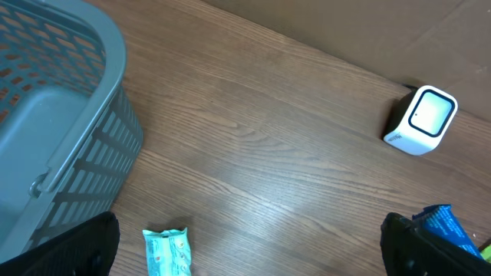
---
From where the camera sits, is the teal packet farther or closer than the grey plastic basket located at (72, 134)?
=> farther
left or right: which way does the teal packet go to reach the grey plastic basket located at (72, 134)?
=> left
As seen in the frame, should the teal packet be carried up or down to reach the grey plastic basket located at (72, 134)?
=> up
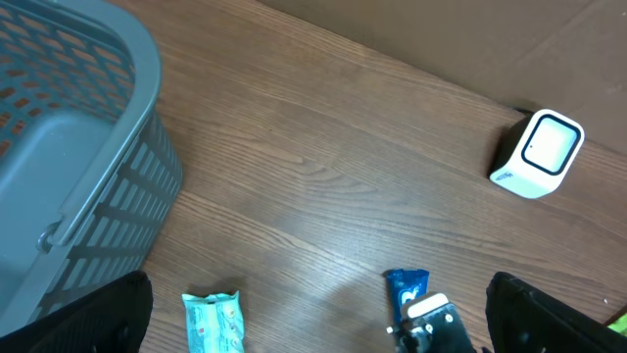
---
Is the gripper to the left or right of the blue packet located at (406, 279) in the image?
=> left
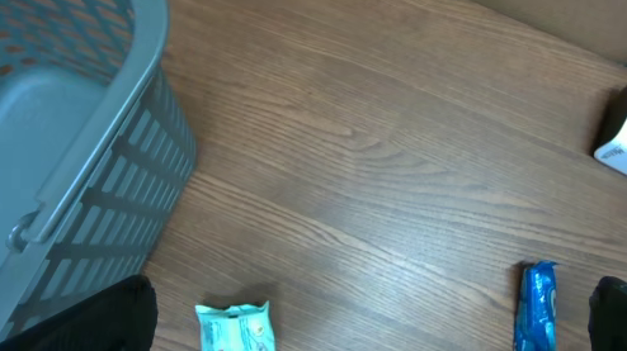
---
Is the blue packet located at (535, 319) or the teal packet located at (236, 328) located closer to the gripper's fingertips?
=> teal packet
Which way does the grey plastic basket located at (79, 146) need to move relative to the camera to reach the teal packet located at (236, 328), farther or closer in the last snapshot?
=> farther
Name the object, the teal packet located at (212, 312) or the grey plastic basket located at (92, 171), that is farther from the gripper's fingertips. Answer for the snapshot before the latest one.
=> teal packet
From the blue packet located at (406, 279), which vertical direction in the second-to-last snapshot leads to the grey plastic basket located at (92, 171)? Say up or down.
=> up
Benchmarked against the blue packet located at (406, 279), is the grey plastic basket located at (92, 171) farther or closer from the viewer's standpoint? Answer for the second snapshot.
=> closer
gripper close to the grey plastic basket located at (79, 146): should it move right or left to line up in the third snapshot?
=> left
